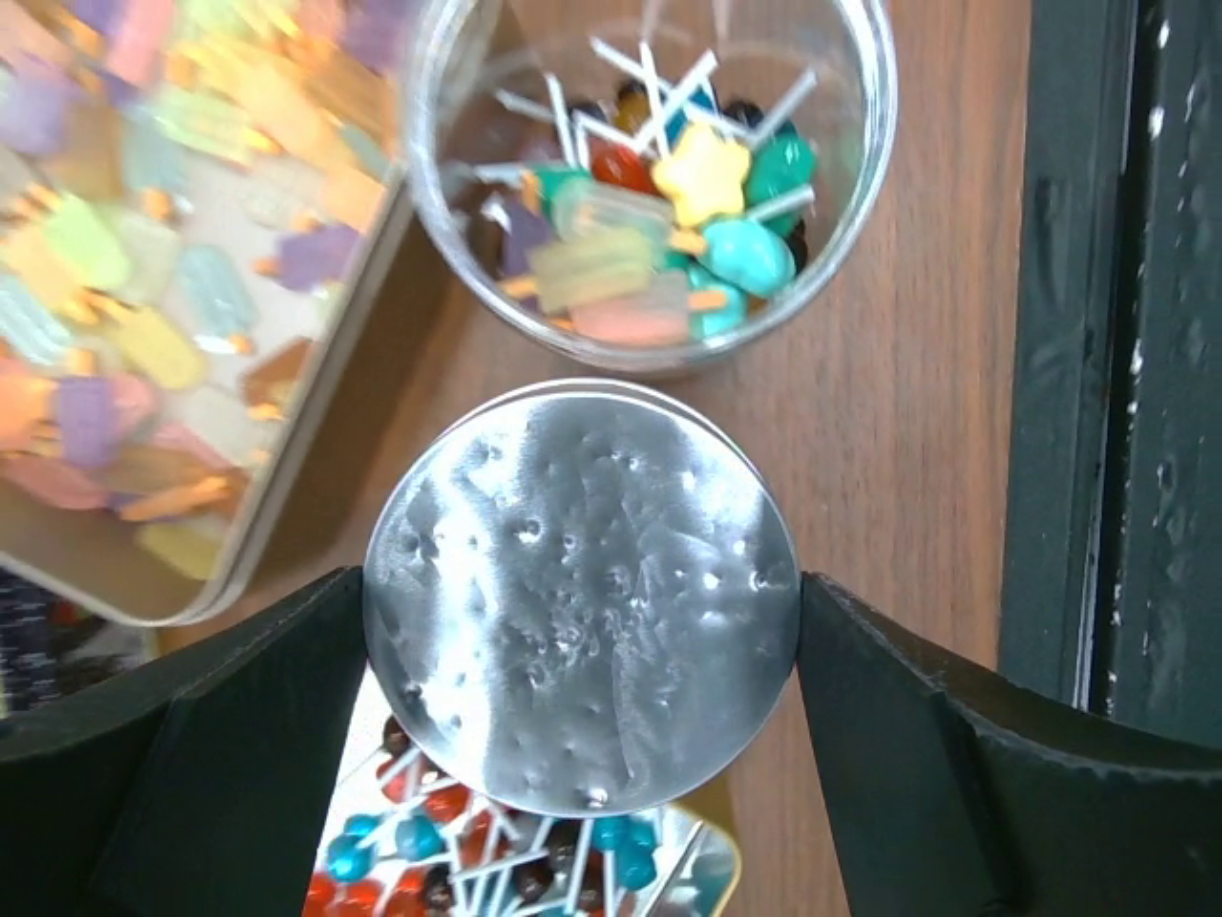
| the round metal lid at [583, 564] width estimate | 7.3 centimetres. |
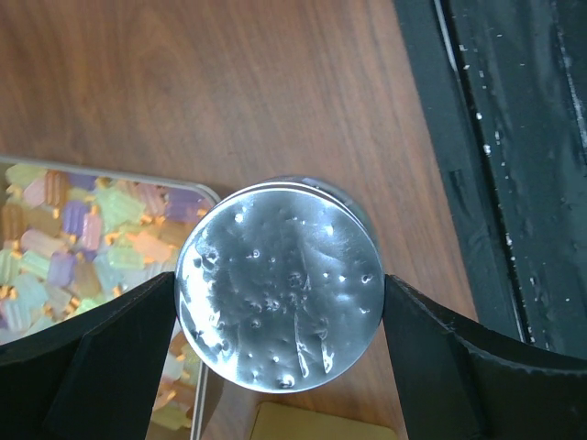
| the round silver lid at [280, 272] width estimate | 7.5 centimetres. |
